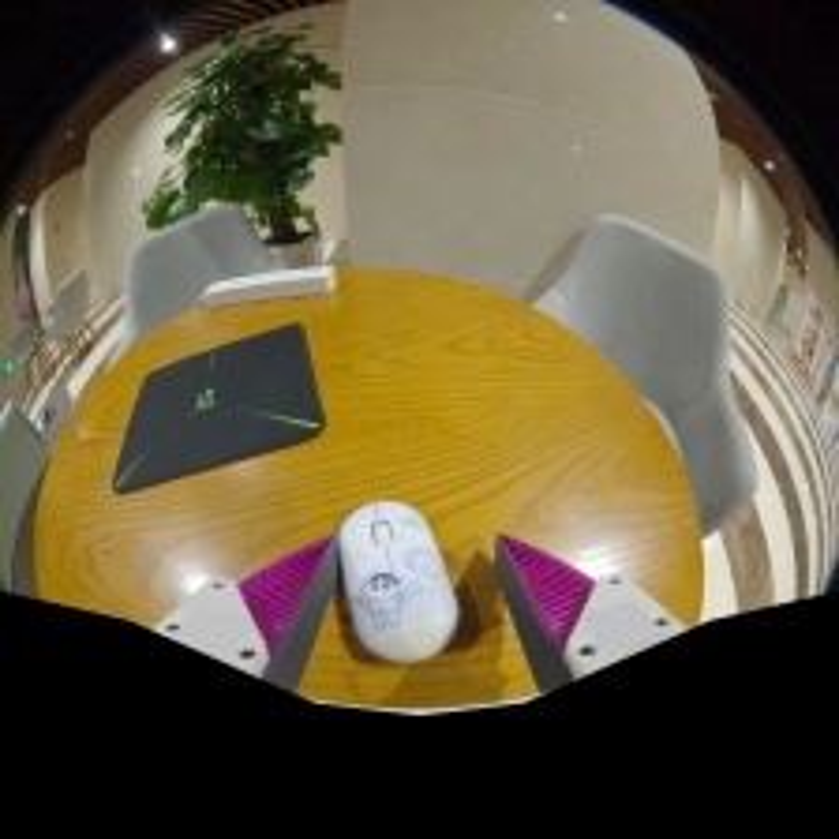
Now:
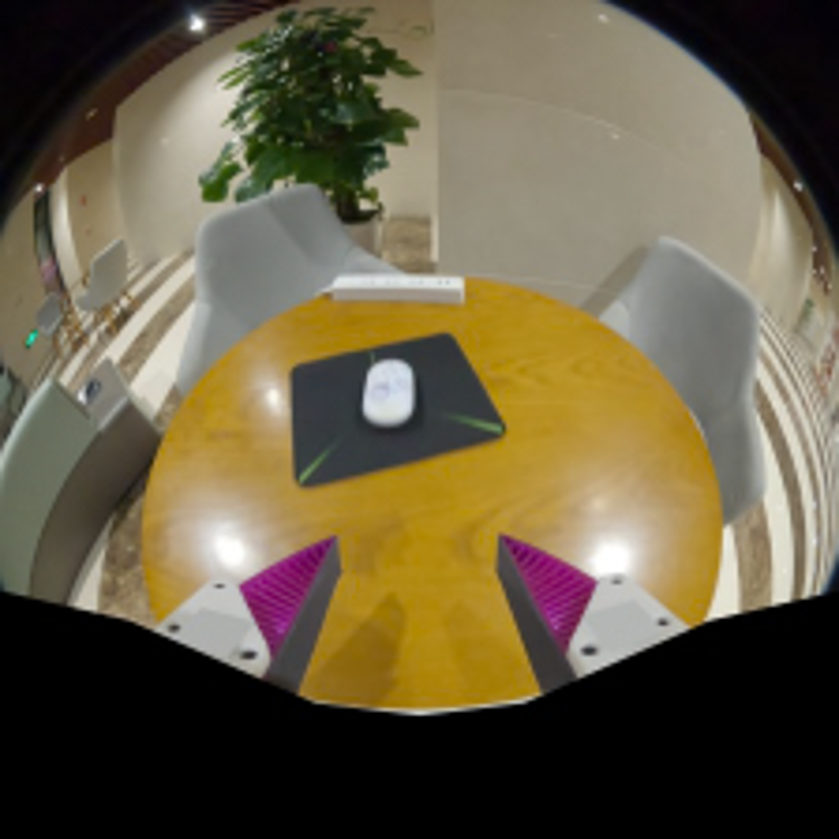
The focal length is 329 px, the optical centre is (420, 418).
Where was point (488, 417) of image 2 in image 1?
[306, 413]
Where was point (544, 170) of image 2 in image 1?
[459, 156]
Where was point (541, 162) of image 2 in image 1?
[454, 148]
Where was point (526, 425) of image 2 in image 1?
[358, 417]
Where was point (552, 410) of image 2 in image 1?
[403, 396]
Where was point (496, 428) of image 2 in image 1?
[312, 425]
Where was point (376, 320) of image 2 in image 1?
[234, 320]
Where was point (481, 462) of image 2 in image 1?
[282, 468]
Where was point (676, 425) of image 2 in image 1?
[611, 405]
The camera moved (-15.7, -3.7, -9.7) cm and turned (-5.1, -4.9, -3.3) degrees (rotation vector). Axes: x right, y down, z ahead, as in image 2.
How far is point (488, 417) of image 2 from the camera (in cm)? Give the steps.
In image 1: (306, 413)
Lens distortion: small
Corrected for the turn = (306, 413) rotated by (5.1, 4.9, 3.3) degrees = (337, 378)
Shift in x = 337 − 488 = -151 px
Pixels from centre = 337 − 420 = -83 px
Depth = (focal length × move right − pixels from centre × move ahead) / shift = (329 × (-15.7) − (-83) × (-9.7)) / (-151) = (-5165.3 − 805.1) / (-151) = -5970.4 / (-151) = 39.5 cm
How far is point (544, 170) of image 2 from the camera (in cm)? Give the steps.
In image 1: (459, 156)
Lens distortion: too large to triangulate
Estimated depth ≈ 67.7 cm
